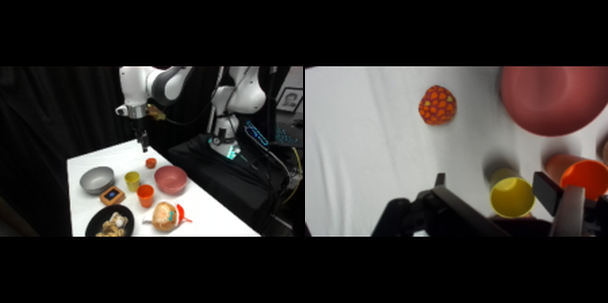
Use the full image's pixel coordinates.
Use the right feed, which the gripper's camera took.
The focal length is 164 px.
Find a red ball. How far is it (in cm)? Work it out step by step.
Location: (436, 104)
Edges: (429, 125), (447, 89)
Span in pixels = √((447 − 429)² + (125 − 89)²) = 40 px
Physical span ≈ 7.0 cm
Depth = focal length × physical span ÷ span in pixels = 164 × 7.0 ÷ 40 = 28.7 cm
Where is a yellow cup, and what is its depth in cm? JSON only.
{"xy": [512, 194], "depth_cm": 34.3}
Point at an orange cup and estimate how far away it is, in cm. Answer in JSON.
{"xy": [585, 177], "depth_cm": 31.3}
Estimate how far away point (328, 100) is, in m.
0.347
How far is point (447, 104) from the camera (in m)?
0.287
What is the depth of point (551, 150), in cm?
33.9
